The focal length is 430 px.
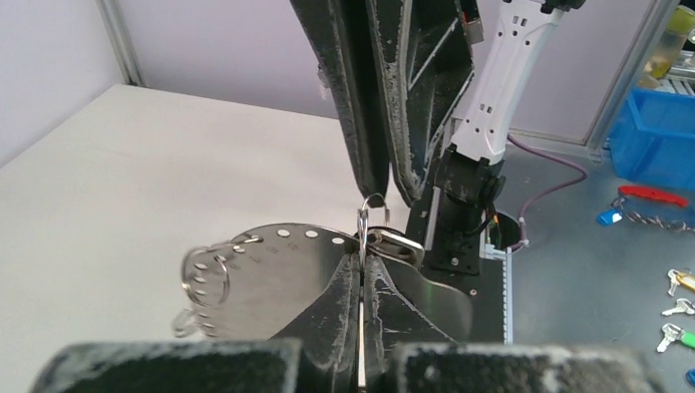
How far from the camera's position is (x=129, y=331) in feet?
1.770

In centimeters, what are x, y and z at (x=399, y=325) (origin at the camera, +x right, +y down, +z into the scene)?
(1.0, 2.6, 8.5)

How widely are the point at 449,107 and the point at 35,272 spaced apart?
0.653m

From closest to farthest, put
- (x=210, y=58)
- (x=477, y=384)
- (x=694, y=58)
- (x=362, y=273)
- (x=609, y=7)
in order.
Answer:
(x=477, y=384) < (x=362, y=273) < (x=609, y=7) < (x=210, y=58) < (x=694, y=58)

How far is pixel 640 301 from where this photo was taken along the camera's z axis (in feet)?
1.881

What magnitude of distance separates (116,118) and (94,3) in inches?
9.49

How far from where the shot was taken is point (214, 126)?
0.876m

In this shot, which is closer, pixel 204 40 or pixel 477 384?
pixel 477 384

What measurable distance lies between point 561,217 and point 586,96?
26.5 cm

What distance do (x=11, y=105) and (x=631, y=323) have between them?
40.98 inches

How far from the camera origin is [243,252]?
15.1 cm

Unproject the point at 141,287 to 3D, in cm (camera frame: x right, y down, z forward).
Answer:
(-27.7, 12.3, 58.9)

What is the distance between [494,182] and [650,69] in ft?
2.597

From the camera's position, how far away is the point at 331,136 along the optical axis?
33.76 inches

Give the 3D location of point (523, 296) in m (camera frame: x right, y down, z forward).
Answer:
(0.243, 0.138, 0.580)

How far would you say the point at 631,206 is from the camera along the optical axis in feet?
2.347

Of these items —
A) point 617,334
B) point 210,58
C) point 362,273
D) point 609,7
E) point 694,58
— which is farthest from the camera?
point 694,58

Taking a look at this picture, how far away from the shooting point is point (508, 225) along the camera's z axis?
0.674 m

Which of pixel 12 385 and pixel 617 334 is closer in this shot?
pixel 12 385

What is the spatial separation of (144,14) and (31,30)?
0.214 metres

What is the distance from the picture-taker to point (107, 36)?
0.956 m

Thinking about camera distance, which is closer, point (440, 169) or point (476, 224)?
point (440, 169)

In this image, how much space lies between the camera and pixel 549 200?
72.6 cm
